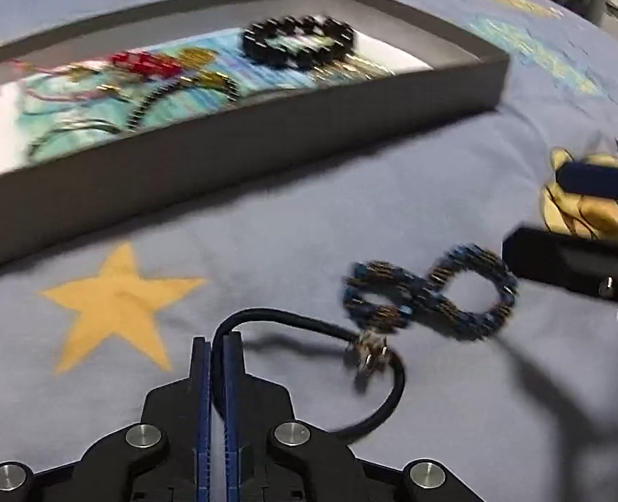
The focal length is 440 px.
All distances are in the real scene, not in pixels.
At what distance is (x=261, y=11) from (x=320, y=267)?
10.03 inches

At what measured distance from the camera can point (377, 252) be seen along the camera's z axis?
15.7 cm

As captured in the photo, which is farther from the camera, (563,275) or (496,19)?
(496,19)

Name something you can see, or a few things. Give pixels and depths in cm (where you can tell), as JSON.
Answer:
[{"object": "yellow star", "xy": [120, 307], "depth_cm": 12.7}, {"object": "black cord bracelet", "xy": [382, 399]}, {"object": "grey tray", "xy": [219, 158], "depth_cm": 15.3}, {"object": "blue beaded bracelet", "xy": [431, 293]}]

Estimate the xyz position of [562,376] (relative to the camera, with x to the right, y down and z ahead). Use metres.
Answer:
(0.097, 0.046, 0.139)

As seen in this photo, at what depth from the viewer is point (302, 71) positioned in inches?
10.00

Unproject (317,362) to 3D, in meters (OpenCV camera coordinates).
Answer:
(0.003, 0.034, 0.130)

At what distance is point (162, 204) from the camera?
153 mm

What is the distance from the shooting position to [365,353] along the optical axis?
0.126m

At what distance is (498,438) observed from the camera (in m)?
0.123

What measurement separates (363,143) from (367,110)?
0.017 meters

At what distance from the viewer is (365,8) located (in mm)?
305

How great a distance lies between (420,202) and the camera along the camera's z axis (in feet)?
0.576

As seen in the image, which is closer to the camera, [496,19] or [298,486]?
[298,486]

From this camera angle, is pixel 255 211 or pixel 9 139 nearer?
pixel 255 211

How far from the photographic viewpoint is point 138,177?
13.9 cm

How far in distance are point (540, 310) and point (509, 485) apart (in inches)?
2.80

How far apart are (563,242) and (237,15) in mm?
287
